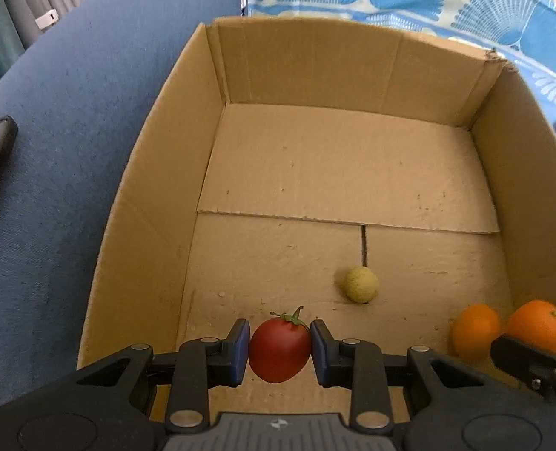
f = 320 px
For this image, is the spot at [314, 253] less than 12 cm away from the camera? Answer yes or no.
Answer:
no
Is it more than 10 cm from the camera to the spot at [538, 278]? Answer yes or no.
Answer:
yes
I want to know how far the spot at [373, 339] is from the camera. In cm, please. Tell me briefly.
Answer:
The estimated depth of the spot at [373, 339] from the camera is 20.7 cm.
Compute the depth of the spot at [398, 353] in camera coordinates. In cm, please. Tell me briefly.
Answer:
The spot at [398, 353] sits 20.0 cm from the camera.
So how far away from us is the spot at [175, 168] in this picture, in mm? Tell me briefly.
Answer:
Looking through the camera, the spot at [175, 168] is about 208 mm away.
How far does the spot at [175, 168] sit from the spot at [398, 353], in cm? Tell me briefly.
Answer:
Straight-line distance, the spot at [398, 353] to the spot at [175, 168]: 20.4 cm.
